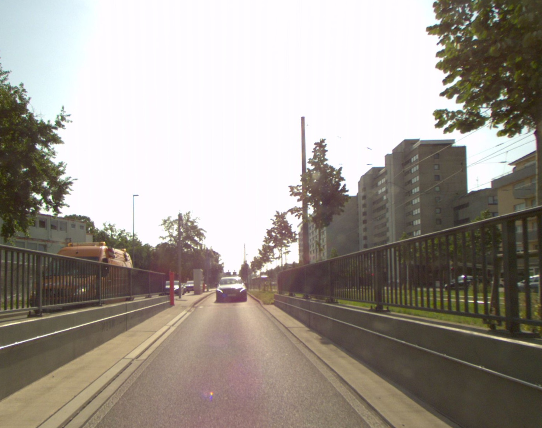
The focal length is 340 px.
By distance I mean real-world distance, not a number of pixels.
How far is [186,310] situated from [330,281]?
8872mm

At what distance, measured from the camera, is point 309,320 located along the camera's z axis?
8683 millimetres

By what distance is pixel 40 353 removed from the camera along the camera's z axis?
13.9ft

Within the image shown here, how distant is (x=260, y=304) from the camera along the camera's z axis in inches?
643

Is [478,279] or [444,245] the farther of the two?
[444,245]

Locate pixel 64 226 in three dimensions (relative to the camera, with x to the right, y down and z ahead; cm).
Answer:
(-2365, 133, 3621)

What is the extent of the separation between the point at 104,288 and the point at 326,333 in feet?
17.3

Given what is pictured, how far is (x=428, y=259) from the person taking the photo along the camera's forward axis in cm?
415

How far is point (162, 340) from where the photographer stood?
7.99 metres

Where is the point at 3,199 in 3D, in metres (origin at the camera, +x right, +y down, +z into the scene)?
(-21.25, -1.27, 24.82)

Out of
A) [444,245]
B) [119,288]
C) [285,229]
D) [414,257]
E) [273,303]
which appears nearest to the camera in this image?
[444,245]

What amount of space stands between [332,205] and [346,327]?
8.72 metres

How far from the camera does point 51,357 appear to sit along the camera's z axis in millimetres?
4464

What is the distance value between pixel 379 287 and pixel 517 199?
53.4 meters

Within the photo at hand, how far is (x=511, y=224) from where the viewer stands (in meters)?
49.9

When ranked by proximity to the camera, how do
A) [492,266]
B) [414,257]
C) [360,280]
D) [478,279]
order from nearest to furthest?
1. [492,266]
2. [478,279]
3. [414,257]
4. [360,280]

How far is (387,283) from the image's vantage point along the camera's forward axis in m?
5.05

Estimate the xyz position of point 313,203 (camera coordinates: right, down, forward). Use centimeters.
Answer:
(180, -35, 1543)

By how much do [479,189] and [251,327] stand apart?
87.3 meters

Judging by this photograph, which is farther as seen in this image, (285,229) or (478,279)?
(285,229)

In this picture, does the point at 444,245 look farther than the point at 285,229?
No

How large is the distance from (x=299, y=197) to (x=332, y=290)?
7344 mm

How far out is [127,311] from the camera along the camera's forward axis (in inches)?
331
